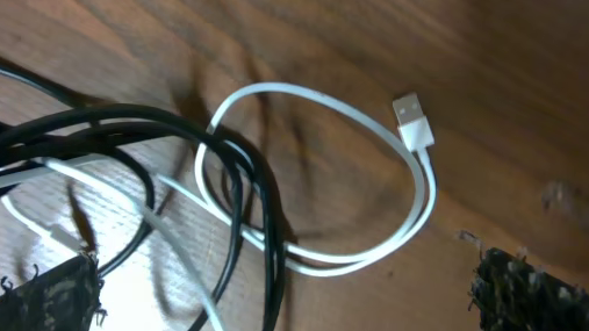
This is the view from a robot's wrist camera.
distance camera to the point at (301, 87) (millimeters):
180
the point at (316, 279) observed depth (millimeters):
194
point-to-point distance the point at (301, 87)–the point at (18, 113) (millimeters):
137
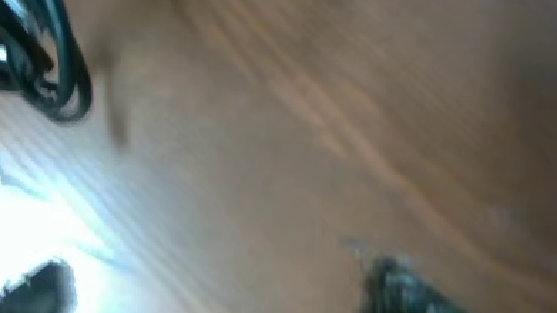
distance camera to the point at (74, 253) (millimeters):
354
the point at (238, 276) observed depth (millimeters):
370
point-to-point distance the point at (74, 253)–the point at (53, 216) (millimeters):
35
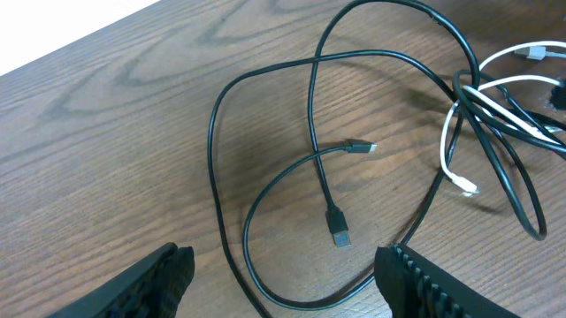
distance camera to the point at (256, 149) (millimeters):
291
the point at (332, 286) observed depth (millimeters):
239
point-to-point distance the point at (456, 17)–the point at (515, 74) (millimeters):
91
